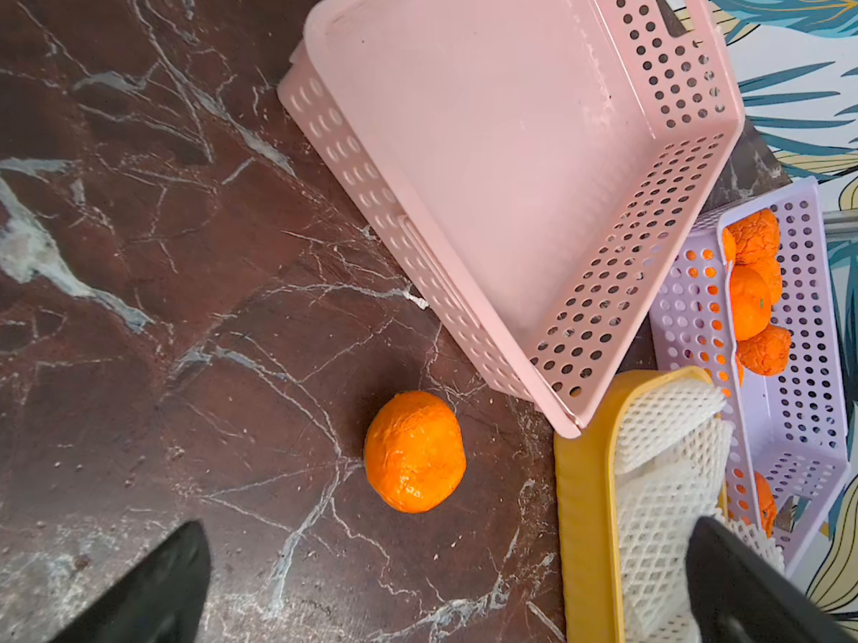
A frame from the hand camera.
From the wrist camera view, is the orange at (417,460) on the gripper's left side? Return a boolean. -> true
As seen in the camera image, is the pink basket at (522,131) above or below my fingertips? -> The pink basket at (522,131) appears above the fingertips in the camera image.
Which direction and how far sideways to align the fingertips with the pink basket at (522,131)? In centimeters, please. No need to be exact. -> I'd say 6 centimeters to the right.
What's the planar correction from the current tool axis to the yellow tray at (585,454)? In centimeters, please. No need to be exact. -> It's 10 centimeters to the right and 19 centimeters down.
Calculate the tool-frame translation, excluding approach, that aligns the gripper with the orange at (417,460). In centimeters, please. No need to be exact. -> The in-plane displacement from the gripper axis to the orange at (417,460) amounts to 2 centimeters to the left and 12 centimeters down.
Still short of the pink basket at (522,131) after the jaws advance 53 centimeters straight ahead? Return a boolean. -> false
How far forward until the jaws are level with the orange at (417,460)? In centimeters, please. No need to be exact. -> 13 centimeters ahead.
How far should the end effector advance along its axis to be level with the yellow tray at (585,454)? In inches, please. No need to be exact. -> I'd say 8 inches.
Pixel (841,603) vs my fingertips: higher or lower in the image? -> In the image, pixel (841,603) appears lower than the fingertips.
